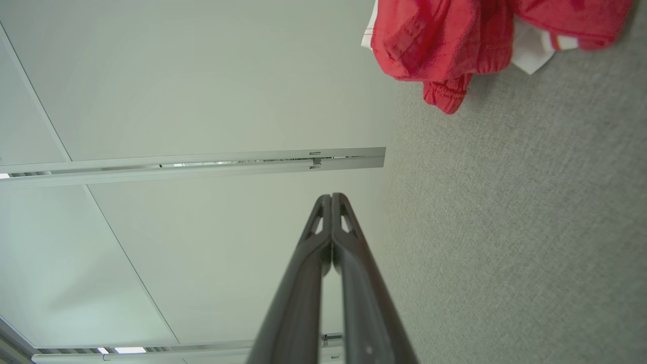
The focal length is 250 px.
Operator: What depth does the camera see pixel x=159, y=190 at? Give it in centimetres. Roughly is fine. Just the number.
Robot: 82
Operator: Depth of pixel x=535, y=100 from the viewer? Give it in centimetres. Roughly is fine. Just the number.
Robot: 13
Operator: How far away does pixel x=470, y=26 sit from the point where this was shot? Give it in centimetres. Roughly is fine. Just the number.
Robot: 11
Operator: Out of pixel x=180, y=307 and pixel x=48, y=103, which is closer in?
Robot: pixel x=48, y=103
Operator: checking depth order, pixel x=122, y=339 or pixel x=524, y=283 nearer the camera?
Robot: pixel x=524, y=283
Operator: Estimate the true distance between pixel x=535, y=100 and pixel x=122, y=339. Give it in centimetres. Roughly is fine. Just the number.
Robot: 182
